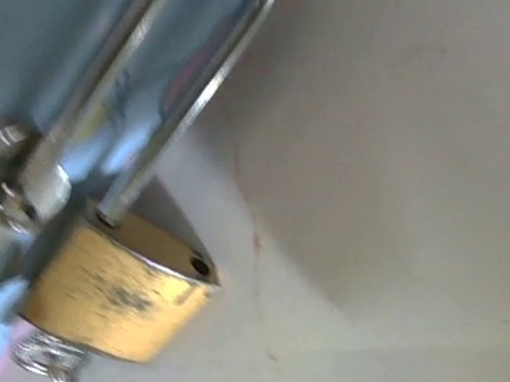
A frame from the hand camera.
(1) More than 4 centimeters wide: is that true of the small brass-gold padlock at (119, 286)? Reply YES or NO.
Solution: NO
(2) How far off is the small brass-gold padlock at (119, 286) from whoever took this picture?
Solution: 10.2 centimeters
